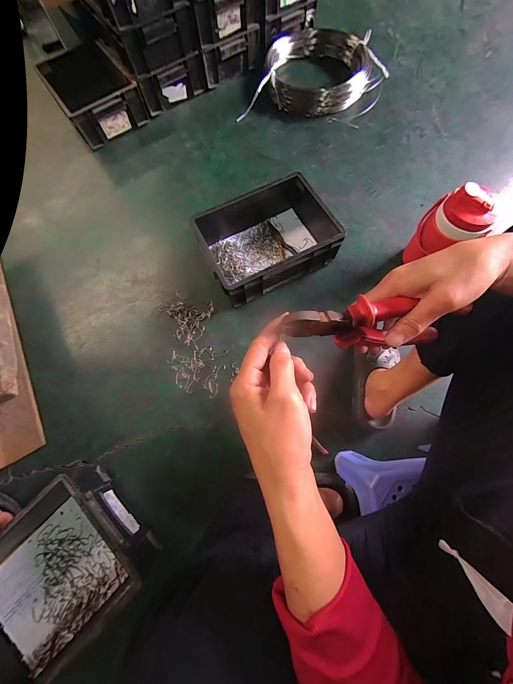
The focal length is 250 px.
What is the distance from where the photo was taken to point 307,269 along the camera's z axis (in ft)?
2.309

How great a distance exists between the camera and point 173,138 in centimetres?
94.5

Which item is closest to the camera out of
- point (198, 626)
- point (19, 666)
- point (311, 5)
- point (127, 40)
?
point (198, 626)

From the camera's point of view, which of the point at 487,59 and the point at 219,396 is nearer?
the point at 219,396

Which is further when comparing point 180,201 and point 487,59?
point 487,59

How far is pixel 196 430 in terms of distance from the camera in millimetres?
606

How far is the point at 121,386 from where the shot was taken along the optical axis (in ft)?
2.121

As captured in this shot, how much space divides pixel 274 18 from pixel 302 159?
0.566 meters

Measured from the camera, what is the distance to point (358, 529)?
31.0 centimetres

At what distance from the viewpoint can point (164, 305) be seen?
713 mm

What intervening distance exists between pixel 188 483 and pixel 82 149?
3.940 ft

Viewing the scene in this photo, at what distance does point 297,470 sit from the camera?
0.167 meters

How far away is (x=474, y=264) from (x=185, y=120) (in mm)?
1210

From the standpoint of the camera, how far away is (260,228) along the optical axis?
76.7cm

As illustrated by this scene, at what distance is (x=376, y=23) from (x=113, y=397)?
69.16 inches

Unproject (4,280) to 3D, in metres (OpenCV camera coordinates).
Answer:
(-0.749, -0.183, 0.745)

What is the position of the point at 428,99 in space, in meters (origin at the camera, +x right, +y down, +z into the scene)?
(0.634, -0.895, 0.926)

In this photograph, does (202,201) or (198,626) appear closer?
(198,626)

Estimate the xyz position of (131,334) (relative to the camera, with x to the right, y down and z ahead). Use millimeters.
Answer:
(-346, -22, 696)

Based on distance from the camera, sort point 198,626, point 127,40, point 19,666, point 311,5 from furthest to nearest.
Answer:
point 311,5 > point 127,40 > point 19,666 > point 198,626

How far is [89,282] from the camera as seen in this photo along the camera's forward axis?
0.744 meters

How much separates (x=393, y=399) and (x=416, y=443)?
6.80 inches

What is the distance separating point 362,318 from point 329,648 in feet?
0.738
